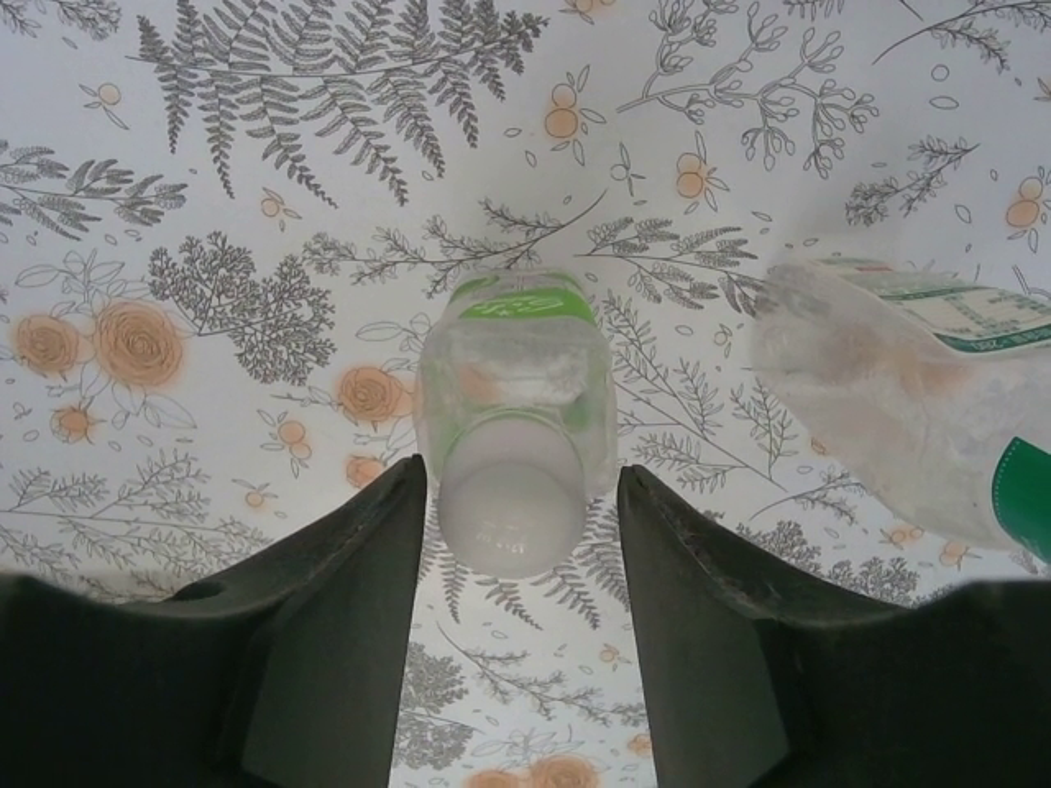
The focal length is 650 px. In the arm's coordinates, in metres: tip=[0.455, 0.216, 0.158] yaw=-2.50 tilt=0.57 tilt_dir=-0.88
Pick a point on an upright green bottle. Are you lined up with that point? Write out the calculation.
Upright green bottle: pixel (519, 353)
Where the gripper would land: (521, 474)
Error right in the picture: about -0.002 m
Error up in the picture: about 0.023 m
Picture right, in the arm's axes = (cos(yaw), sin(yaw)) = (cos(-2.50), sin(-2.50)) = (-0.801, -0.598)
Picture up, in the arm's axes = (-sin(yaw), cos(yaw)) = (0.598, -0.801)
Move = error right * picture right + error up * picture up = -0.002 * (-0.801, -0.598) + 0.023 * (0.598, -0.801) = (0.015, -0.017) m
Target = tip + move = (0.455, 0.216) + (0.015, -0.017) = (0.470, 0.199) m
Length of the move = sqrt(0.015^2 + (-0.017)^2) = 0.023 m
Lined up (within 0.02 m)? 0.023 >= 0.02, so no
